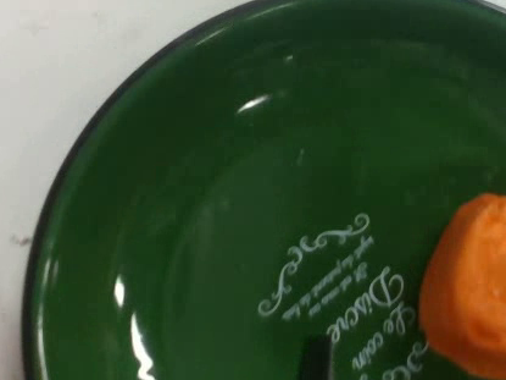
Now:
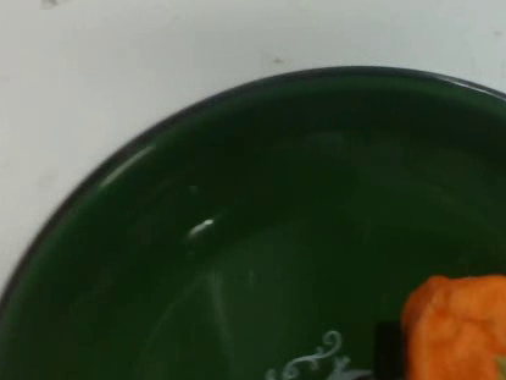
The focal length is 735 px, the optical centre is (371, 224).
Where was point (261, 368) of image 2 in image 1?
[297, 234]
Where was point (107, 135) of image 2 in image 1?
[191, 3]
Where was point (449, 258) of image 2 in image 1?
[476, 172]
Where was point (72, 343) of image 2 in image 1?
[141, 178]
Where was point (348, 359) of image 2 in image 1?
[371, 240]
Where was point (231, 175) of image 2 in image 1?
[301, 61]
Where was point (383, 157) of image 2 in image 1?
[437, 72]
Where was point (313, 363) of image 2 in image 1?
[342, 238]
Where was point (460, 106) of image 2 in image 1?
out of view
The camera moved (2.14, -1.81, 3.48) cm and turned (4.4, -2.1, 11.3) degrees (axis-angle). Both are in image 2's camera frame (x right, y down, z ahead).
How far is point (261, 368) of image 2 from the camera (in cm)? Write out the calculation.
Same point in image 1: (297, 234)
Lens distortion: small
Without the rotation = (297, 234) rotated by (-4.4, 2.1, -11.3) degrees = (333, 302)
Parallax in x = 333 - 261 = 72 px
Pixels from centre = 333 - 371 = -38 px
Depth = (focal length * move right - pixels from centre * move ahead) / parallax = (735 * 2.14 - (-38) * 3.48) / 72 = (1572.9 - (-132.24)) / 72 = 1705.14 / 72 = 23.7 cm
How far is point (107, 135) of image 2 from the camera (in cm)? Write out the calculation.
Same point in image 1: (191, 3)
Lens distortion: small
Without the rotation = (191, 3) rotated by (-4.4, 2.1, -11.3) degrees = (189, 100)
Parallax in x = 189 - 107 = 82 px
Pixels from centre = 189 - 371 = -182 px
Depth = (focal length * move right - pixels from centre * move ahead) / parallax = (735 * 2.14 - (-182) * 3.48) / 82 = (1572.9 - (-633.36)) / 82 = 2206.26 / 82 = 26.9 cm
